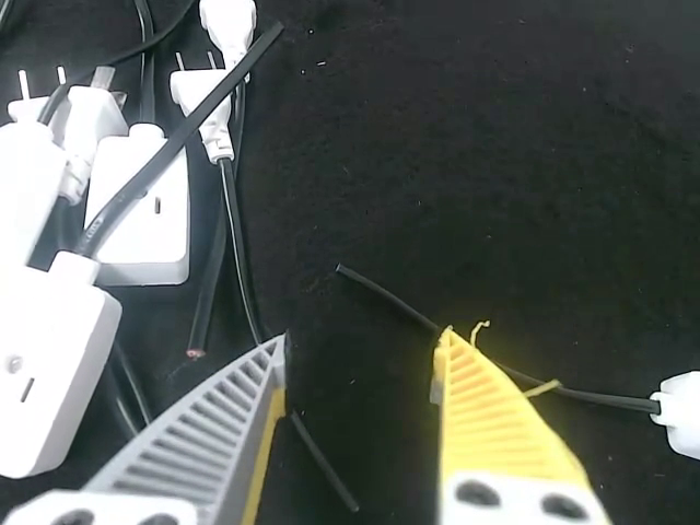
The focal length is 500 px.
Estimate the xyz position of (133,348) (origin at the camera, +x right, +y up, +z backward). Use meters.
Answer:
(-0.065, -0.030, -0.161)

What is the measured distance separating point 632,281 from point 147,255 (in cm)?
19.9

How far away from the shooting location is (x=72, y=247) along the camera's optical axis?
0.16 metres

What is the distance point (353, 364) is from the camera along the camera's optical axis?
17.5 cm

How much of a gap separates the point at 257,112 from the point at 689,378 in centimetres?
19.8

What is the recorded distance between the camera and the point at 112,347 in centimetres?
15.4

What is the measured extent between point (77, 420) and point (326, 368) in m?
0.08

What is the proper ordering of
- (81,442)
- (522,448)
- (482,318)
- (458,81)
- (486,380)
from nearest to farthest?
(522,448) < (486,380) < (81,442) < (482,318) < (458,81)

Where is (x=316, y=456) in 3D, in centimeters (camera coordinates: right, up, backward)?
(-0.7, -6.4, -15.9)

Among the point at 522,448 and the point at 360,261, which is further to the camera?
the point at 360,261

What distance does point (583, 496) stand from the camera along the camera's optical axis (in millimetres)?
75

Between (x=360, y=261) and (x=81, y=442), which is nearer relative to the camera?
(x=81, y=442)

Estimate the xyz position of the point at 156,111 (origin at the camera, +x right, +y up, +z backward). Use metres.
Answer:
(-0.071, 0.057, -0.197)

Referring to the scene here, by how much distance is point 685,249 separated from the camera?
0.23 m

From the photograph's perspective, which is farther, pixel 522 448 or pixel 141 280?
pixel 141 280

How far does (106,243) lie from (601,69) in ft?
0.88

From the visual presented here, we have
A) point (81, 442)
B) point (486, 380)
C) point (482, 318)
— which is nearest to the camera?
point (486, 380)

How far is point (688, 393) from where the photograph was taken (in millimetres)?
180

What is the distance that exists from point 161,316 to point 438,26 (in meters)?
0.20

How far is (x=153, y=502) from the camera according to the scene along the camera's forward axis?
0.07m

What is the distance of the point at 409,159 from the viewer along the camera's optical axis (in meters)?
0.22

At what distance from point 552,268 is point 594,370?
44 millimetres

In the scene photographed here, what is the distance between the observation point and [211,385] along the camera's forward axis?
11.1cm
